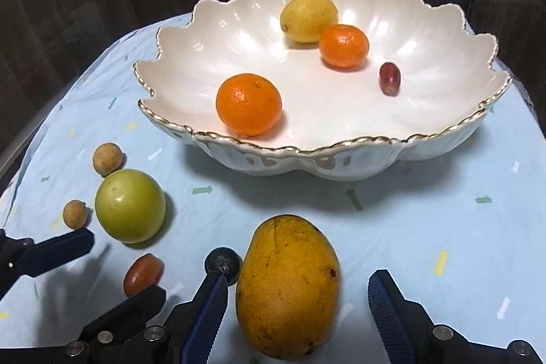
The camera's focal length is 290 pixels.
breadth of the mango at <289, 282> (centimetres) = 4.5
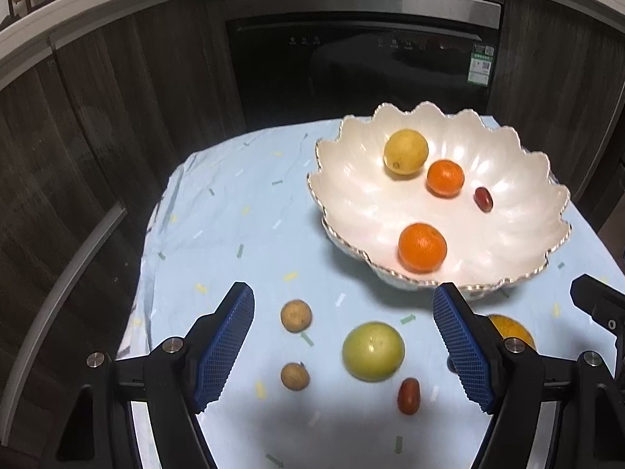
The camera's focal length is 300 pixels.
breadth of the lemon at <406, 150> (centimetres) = 5.2
